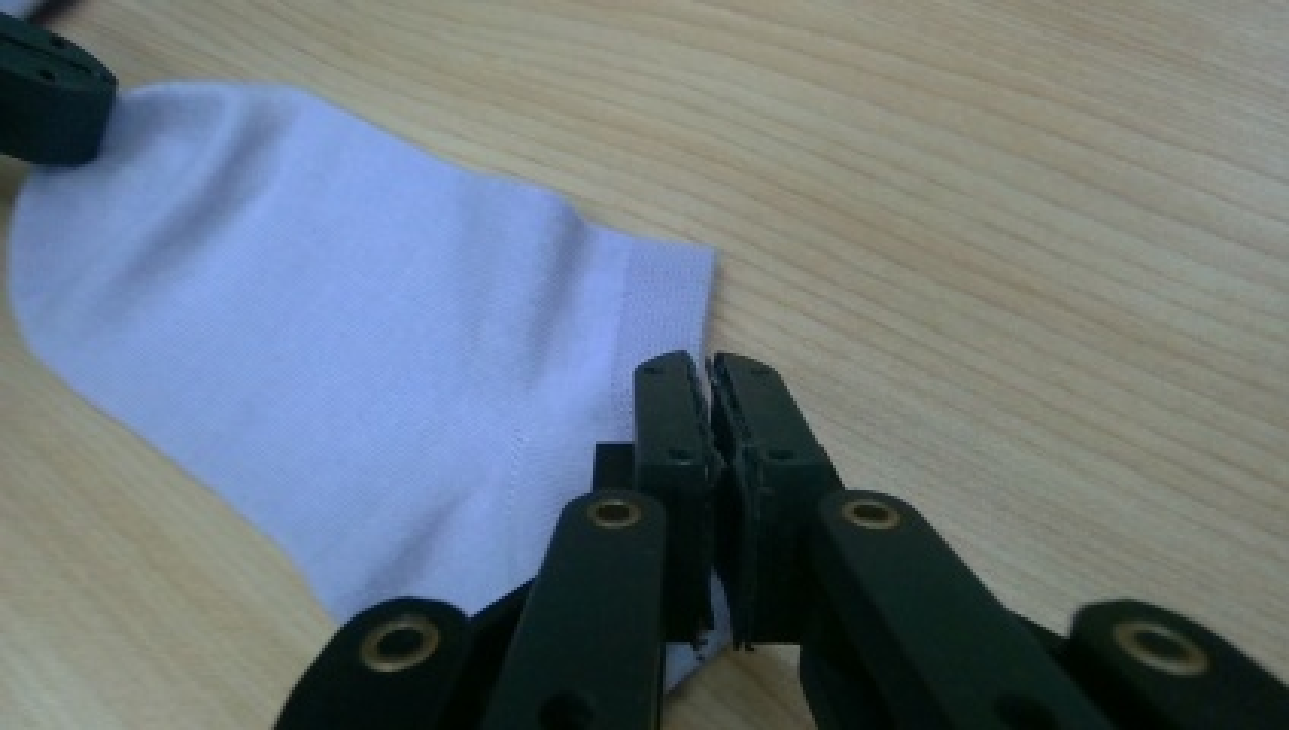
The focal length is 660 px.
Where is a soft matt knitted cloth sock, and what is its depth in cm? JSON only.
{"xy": [348, 311], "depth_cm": 13.3}
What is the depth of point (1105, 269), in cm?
12.5
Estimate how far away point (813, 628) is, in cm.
7.2
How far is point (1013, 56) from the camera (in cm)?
14.9
